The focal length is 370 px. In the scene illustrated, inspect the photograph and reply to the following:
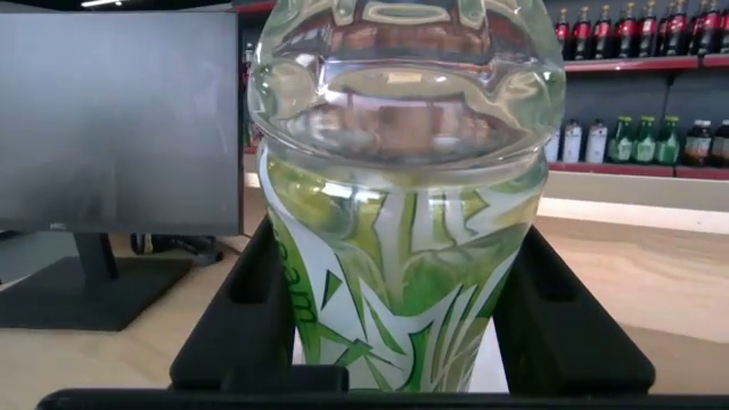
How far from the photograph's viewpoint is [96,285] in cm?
53.4

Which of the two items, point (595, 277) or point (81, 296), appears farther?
point (81, 296)

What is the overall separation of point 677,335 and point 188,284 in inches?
24.64

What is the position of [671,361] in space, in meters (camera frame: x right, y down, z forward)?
(0.315, 0.162, 0.373)

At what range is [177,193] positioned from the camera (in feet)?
1.54

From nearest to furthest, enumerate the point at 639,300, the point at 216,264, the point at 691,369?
the point at 691,369 → the point at 639,300 → the point at 216,264

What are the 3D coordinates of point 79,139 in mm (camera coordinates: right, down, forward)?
(-369, -82, 481)

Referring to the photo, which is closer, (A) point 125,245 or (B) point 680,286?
(B) point 680,286

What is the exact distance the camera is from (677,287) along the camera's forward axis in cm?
40.2

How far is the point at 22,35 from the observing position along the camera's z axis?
0.46m

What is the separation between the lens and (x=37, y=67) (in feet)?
1.55

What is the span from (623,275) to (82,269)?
2.482 ft

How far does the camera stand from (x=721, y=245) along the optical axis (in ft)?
1.23

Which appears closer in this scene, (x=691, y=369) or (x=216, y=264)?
(x=691, y=369)

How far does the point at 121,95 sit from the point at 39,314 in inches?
11.86

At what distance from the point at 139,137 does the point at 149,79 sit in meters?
0.07

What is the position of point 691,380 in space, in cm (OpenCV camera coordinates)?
(31.4, 17.0, 34.8)

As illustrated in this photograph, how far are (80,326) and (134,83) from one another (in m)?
0.31

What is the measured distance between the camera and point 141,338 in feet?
1.42

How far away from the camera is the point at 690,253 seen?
38.9 centimetres

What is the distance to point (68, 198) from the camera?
486 millimetres

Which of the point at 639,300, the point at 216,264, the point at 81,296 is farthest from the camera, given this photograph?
the point at 216,264

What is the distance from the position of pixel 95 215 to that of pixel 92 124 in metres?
0.12
